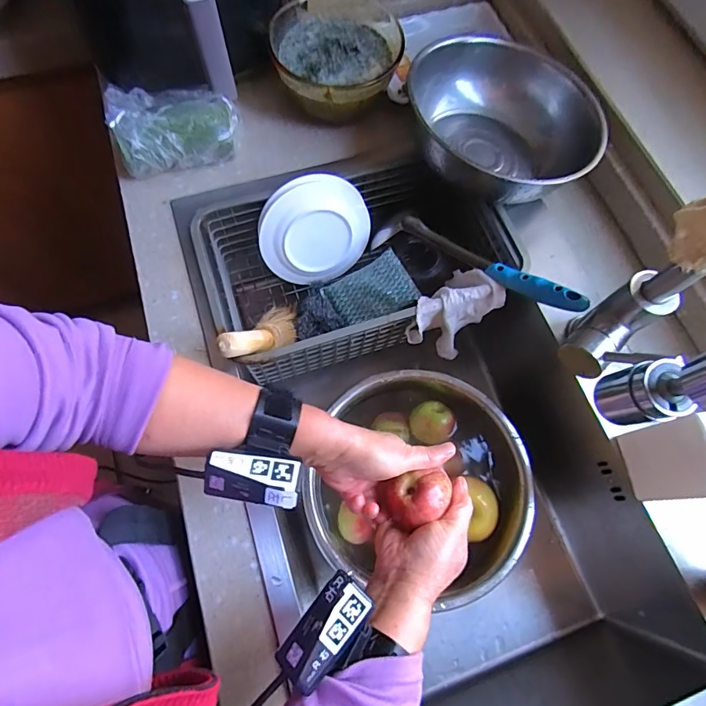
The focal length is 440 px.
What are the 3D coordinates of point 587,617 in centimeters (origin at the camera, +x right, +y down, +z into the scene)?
(30.7, 34.6, 57.3)

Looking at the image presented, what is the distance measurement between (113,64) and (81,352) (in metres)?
0.614

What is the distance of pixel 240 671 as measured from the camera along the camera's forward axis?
37.4 cm

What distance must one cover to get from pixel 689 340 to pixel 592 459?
0.211 meters

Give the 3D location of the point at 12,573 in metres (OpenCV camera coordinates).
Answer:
(-0.161, 0.104, 0.206)

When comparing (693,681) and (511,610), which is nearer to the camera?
(693,681)

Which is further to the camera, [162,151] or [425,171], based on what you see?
[425,171]

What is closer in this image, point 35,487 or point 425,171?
point 35,487

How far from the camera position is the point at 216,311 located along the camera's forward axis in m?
0.489

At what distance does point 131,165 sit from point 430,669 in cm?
71.8

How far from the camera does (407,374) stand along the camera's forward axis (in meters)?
0.569

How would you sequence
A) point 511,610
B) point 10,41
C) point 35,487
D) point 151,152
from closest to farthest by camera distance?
point 35,487, point 151,152, point 511,610, point 10,41

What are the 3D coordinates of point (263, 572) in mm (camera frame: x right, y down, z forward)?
(-83, 204, 406)

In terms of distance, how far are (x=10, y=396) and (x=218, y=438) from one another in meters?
0.131

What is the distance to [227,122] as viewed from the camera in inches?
20.38

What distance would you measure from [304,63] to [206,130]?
15.5cm

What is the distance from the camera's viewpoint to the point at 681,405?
19.4 cm

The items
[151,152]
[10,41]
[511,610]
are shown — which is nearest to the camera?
[151,152]

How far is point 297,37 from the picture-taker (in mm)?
564

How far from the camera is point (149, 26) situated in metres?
0.582

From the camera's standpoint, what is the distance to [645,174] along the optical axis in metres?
0.526

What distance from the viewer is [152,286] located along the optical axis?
0.499m

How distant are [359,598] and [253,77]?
0.635 metres
